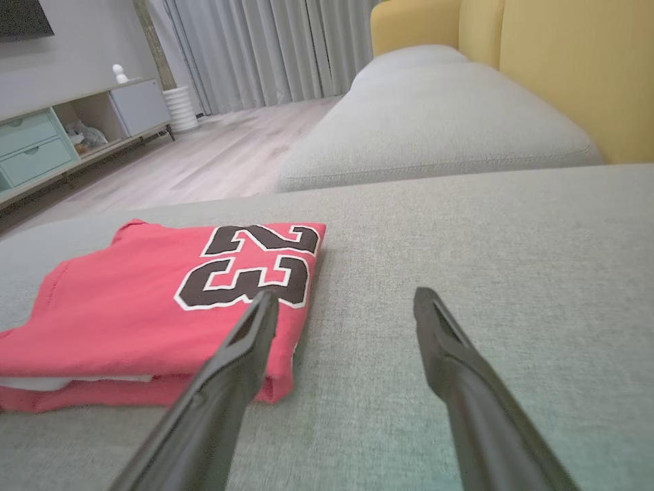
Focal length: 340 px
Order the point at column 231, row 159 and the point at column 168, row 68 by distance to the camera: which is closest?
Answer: The point at column 231, row 159
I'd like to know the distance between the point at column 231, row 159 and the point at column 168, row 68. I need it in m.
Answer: 1.69 m
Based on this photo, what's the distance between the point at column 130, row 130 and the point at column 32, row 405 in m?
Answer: 2.80 m
